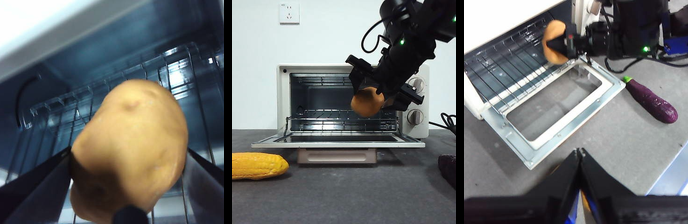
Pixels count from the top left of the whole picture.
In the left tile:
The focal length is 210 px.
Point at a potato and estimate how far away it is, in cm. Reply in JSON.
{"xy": [130, 151], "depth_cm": 9.5}
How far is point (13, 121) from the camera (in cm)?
29.1
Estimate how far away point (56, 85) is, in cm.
35.7
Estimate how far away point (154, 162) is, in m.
0.097
